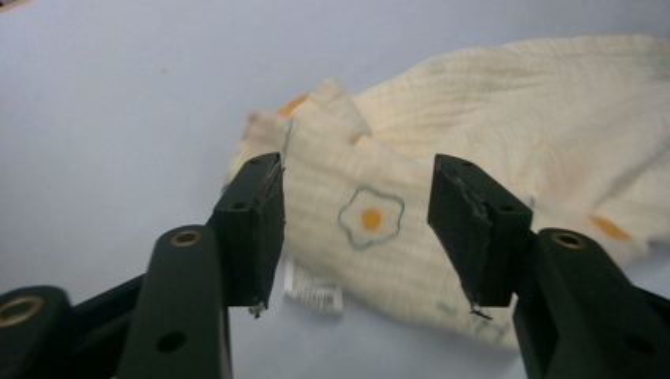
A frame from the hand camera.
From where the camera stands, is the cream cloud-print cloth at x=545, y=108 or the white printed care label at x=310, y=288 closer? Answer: the white printed care label
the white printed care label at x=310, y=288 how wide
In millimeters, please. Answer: Probably around 15 millimeters.
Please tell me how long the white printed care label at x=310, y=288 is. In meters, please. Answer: Roughly 0.033 meters at its longest.
